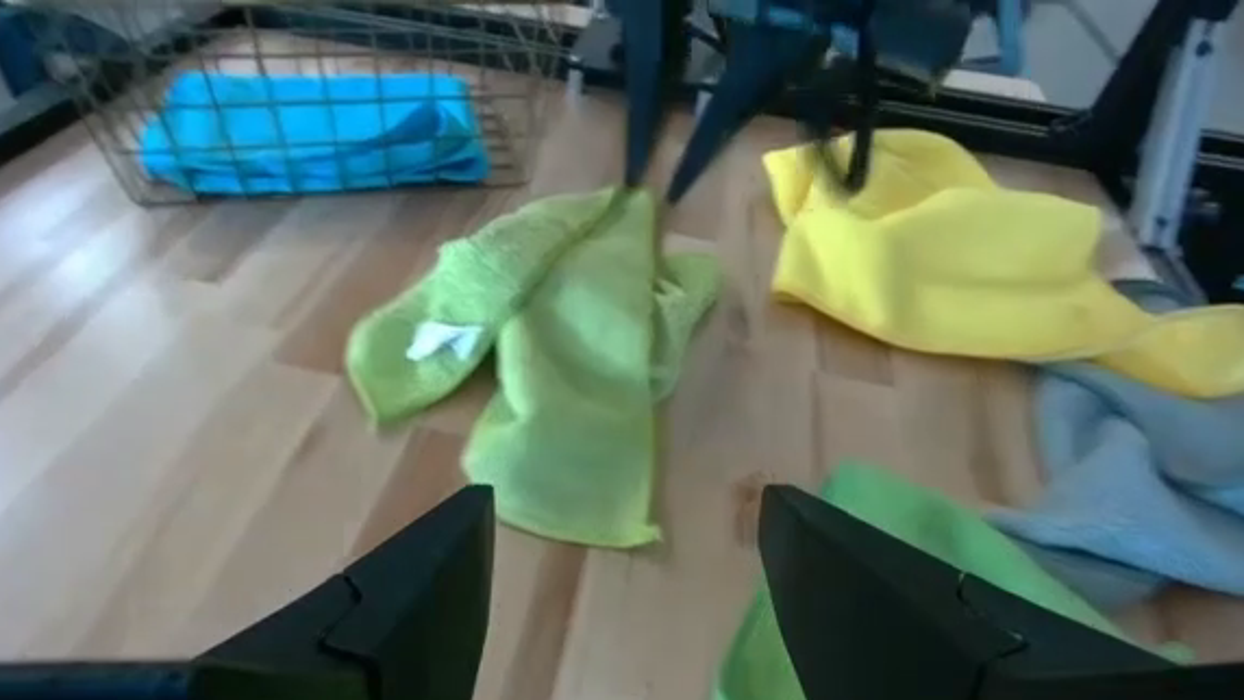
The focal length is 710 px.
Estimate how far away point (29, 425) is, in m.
0.299
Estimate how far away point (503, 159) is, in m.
0.496
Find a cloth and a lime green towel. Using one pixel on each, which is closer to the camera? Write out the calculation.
Cloth: at (253, 133), depth ≈ 42.9 cm
Lime green towel: at (557, 285), depth ≈ 32.4 cm
Compare the depths: 32.4 < 42.9
Answer: lime green towel
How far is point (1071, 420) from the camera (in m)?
0.328
